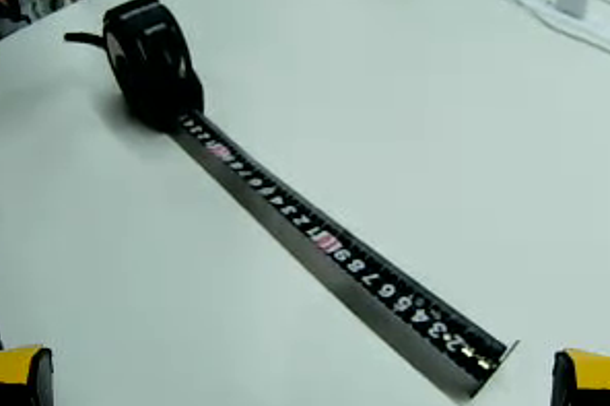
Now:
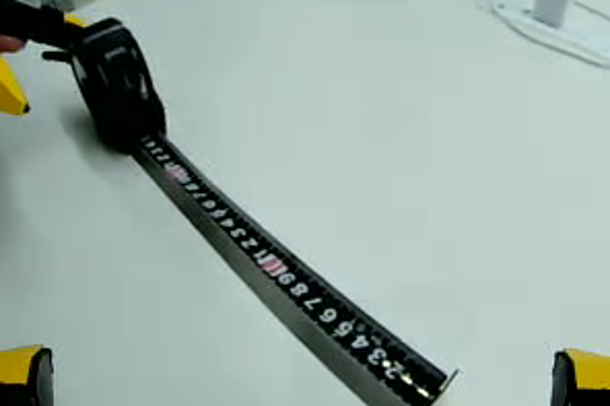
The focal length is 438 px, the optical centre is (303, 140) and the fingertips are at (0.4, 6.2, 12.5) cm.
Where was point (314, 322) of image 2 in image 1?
[373, 297]
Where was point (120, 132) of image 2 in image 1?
[156, 110]
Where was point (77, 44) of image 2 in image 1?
[113, 20]
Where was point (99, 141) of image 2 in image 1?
[133, 119]
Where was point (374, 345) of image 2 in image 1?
[433, 319]
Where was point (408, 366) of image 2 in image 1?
[468, 339]
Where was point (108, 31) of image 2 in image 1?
[146, 8]
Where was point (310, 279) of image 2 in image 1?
[366, 255]
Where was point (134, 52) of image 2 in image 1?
[174, 28]
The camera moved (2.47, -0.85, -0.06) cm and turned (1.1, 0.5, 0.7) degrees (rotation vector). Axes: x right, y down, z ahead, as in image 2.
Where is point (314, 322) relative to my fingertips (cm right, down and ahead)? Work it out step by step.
Match in image 1: (373, 297)
Lens distortion: small
With the camera's turn undone = (373, 297) rotated by (-1.1, -0.5, -0.7) degrees = (372, 305)
Shift in x = 372 − 314 = 58 px
Pixels from centre = 372 − 303 = 69 px
Depth = (focal length × move right − pixels from centre × move ahead) / shift = (438 × 2.47 − 69 × (-0.06)) / 58 = (1081.86 − (-4.14)) / 58 = 1086 / 58 = 18.7 cm
Right of the camera ≈ 0.5 cm
Down from the camera ≈ 8.2 cm
From the fingertips = (right, down, depth) − fingertips = (0.5, 8.2, 18.7) − (0.4, 6.2, 12.5) = (0.1, 2.0, 6.2) cm
Between the fingers? no
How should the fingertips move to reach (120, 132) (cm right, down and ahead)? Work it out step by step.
Match in image 1: (156, 110)
Lens distortion: too large to triangulate
Depth ≈ 28.3 cm
Right of the camera ≈ -12.6 cm
Down from the camera ≈ -0.5 cm
From the fingertips = (right, down, depth) − fingertips = (-12.6, -0.5, 28.3) − (0.4, 6.2, 12.5) = (-13.0, -6.7, 15.8) cm
Between the fingers? no
